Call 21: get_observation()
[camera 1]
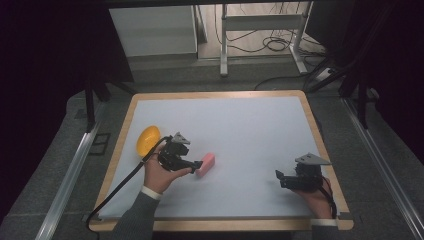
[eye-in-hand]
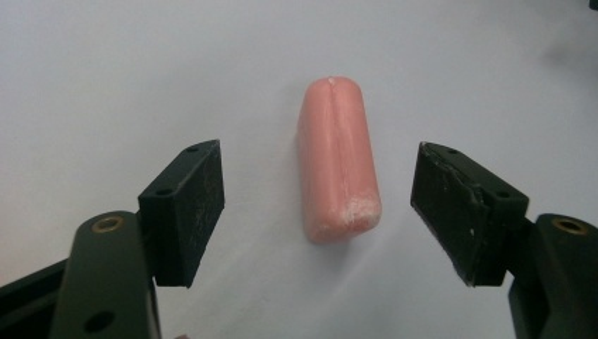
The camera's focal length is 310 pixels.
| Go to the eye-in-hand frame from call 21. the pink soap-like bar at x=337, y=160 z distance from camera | 13.8 cm |
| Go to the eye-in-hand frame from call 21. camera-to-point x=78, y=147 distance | 18.2 cm |
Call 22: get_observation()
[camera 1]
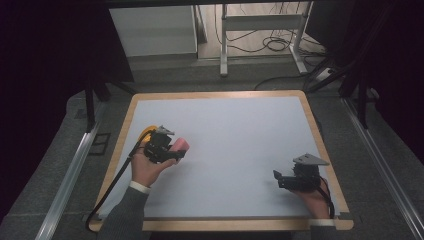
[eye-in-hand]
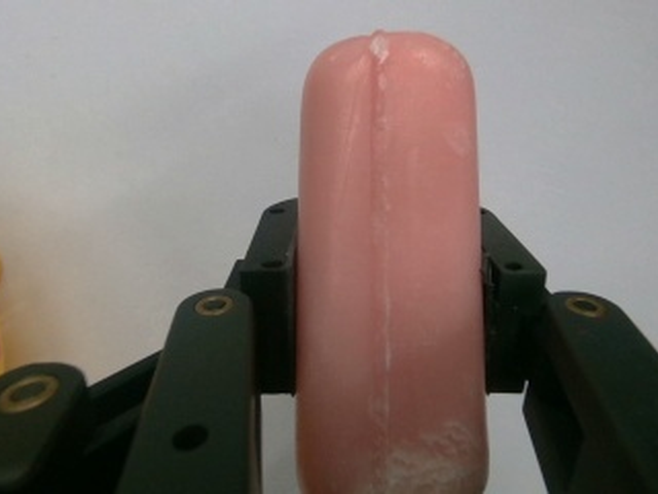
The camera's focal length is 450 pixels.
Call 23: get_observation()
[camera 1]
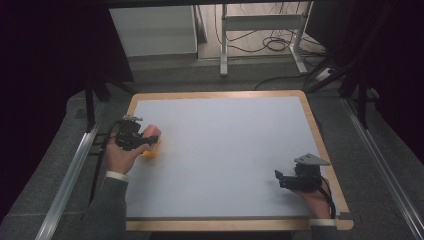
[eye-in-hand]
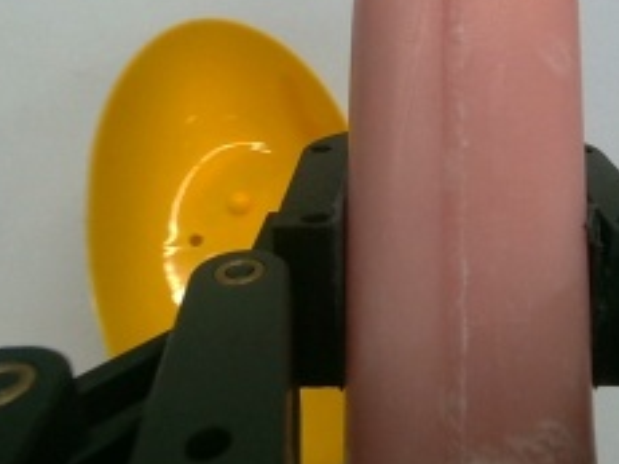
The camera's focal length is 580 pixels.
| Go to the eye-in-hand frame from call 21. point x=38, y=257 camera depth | 15.9 cm |
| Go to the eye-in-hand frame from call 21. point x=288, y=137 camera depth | 19.7 cm |
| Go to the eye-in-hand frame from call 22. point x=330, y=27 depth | 23.5 cm |
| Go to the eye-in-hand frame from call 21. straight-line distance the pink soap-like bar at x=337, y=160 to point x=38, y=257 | 16.3 cm |
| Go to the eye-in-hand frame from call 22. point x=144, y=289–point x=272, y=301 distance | 12.3 cm |
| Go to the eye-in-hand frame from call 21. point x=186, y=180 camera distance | 8.1 cm |
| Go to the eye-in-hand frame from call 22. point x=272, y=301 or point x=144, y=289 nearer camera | point x=272, y=301 |
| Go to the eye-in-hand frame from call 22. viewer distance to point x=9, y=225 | 18.7 cm |
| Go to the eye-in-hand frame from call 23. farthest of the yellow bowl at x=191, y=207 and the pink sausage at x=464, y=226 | the yellow bowl |
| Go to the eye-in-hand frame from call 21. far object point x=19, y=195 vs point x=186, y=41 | point x=186, y=41 |
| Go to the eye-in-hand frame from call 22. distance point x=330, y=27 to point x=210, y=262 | 14.0 cm |
